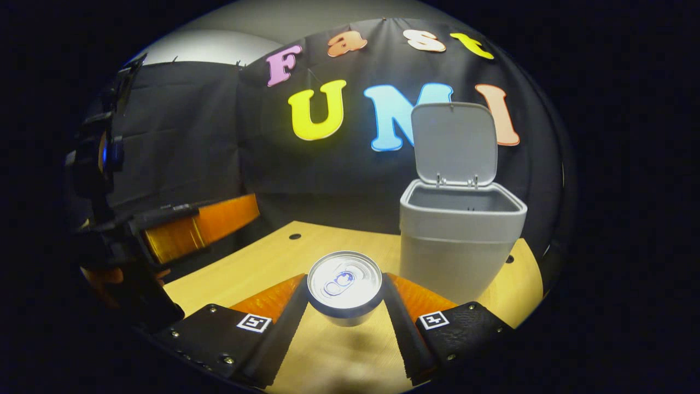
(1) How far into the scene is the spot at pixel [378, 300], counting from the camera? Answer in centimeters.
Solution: Around 11.1 cm
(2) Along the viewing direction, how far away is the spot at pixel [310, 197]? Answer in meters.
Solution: Around 0.758 m
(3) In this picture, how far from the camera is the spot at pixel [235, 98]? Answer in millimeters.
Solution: Around 731 mm
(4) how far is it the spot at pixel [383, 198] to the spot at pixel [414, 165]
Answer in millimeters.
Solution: Around 186 mm
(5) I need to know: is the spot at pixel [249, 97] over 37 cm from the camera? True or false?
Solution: True
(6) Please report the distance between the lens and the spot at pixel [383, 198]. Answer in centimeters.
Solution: Around 65.0 cm
